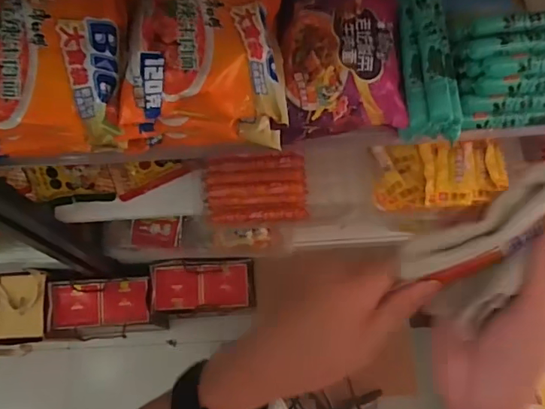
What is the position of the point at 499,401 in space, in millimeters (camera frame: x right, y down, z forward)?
(144, 125, 324)

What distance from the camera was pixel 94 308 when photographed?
129.9cm

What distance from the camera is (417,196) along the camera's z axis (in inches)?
33.71

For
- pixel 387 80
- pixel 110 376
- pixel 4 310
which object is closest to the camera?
pixel 387 80

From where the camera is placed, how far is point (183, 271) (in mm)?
1326

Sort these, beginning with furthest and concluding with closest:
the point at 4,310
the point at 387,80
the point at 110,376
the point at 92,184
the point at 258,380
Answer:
the point at 110,376
the point at 4,310
the point at 92,184
the point at 387,80
the point at 258,380

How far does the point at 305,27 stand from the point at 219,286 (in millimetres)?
868

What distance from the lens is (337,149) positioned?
884mm

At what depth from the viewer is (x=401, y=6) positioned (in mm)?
574

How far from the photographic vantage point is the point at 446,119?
0.543 meters

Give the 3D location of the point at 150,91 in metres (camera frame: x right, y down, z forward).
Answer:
(-0.116, -0.107, 0.475)

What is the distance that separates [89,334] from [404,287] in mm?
1148

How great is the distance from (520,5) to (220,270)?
2.962ft

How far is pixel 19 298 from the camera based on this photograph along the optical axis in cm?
124.4

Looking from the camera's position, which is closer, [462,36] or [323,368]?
[323,368]

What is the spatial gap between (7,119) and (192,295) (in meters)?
0.907

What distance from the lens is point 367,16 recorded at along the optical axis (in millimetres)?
567

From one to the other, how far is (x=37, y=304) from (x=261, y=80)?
1.036 metres

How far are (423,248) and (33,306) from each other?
1.197 metres

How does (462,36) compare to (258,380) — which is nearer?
(258,380)

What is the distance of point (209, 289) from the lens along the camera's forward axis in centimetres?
130.1

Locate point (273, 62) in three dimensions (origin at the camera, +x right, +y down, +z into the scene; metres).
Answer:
(0.000, -0.141, 0.510)

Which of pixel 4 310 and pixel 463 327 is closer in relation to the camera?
pixel 463 327
